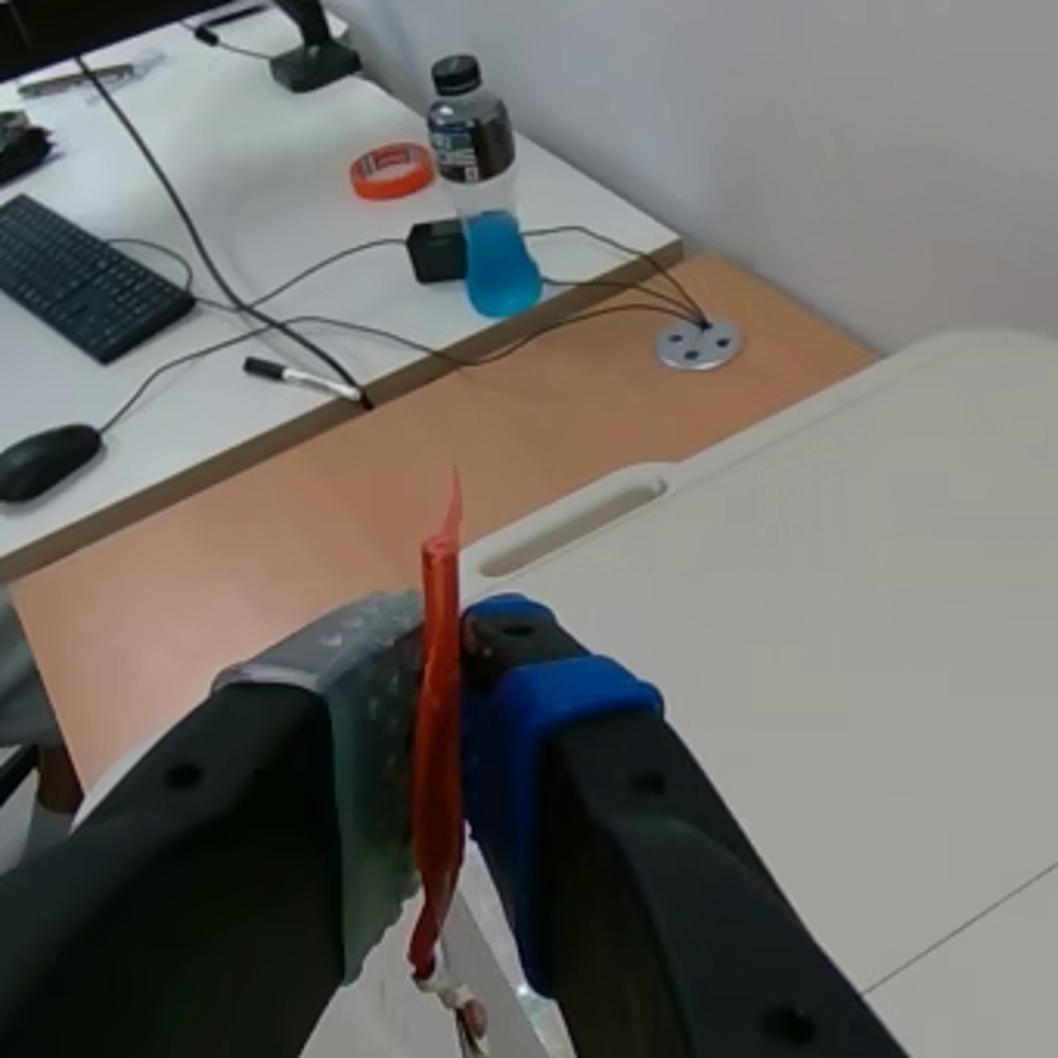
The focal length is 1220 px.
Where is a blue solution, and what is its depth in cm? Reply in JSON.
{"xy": [507, 280], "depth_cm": 111.3}
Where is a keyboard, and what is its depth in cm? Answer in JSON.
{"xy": [60, 271], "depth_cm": 129.2}
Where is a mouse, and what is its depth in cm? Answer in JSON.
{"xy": [32, 466], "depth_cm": 103.8}
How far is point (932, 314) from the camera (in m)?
0.91
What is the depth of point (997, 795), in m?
0.46
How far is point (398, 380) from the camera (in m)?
1.09
